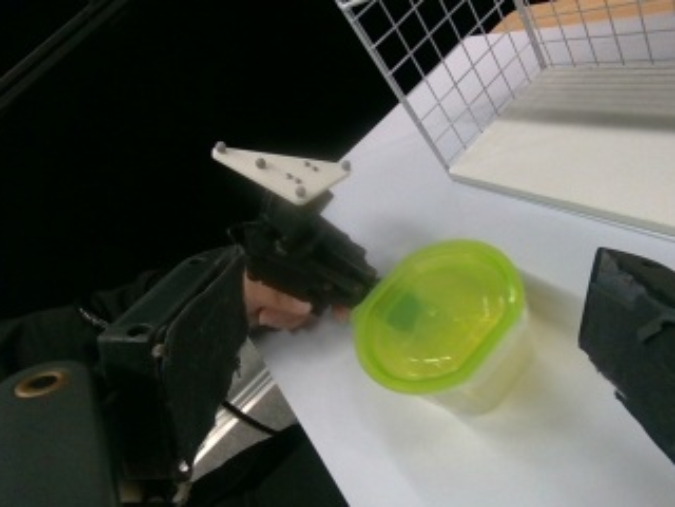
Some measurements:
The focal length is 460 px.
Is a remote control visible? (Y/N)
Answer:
N
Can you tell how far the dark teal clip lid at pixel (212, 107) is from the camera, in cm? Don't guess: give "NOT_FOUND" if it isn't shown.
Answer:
NOT_FOUND
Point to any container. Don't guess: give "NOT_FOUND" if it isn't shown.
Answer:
(437, 317)
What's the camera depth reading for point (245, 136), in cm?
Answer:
115.4
